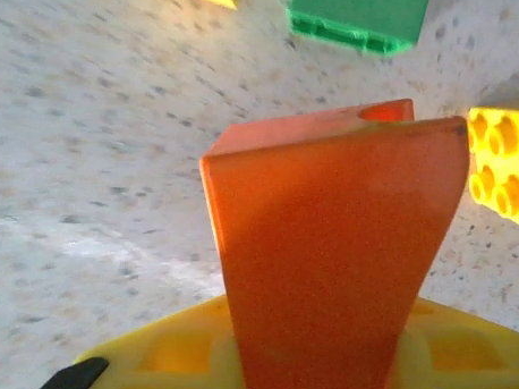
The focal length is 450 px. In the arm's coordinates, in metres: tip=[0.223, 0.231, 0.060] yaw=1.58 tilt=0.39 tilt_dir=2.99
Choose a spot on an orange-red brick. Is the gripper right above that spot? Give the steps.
Orange-red brick: at (328, 245)
Where the gripper would land: (318, 311)
Offset right in the image ≈ -0.001 m
Offset up in the image ≈ 0.022 m
Image right, in the arm's axes = (cos(yaw), sin(yaw)) = (cos(1.58), sin(1.58)) = (-0.009, 1.000)
Image up, in the arm's axes = (-sin(yaw), cos(yaw)) = (-1.000, -0.009)
Move = offset right × image right + offset up × image up = -0.001 × (-0.009, 1.000) + 0.022 × (-1.000, -0.009) = (-0.022, -0.001) m
New position = tip + move = (0.223, 0.231) + (-0.022, -0.001) = (0.201, 0.230) m
Distance to move = √((-0.022)² + (-0.001)²) = 0.022 m
Lined up (within 0.02 m)? 0.022 ≥ 0.02, so no
